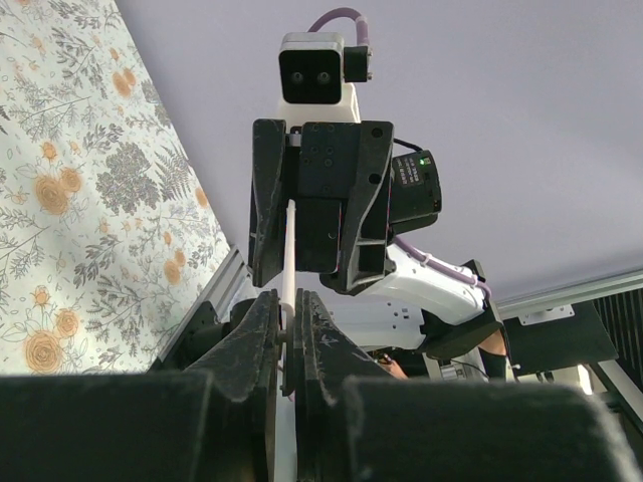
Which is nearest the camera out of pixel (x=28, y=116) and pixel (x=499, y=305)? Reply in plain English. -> For pixel (x=28, y=116) versus pixel (x=499, y=305), closer to the camera is pixel (x=28, y=116).
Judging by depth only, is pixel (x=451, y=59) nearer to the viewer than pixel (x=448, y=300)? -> No.
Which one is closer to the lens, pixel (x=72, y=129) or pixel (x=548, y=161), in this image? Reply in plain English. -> Between pixel (x=72, y=129) and pixel (x=548, y=161), the lens is nearest to pixel (x=72, y=129).
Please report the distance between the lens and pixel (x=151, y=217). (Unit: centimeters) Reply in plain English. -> Looking through the camera, pixel (x=151, y=217) is about 63 cm away.
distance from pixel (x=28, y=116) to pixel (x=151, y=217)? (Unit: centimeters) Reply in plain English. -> The distance from pixel (x=28, y=116) to pixel (x=151, y=217) is 21 cm.
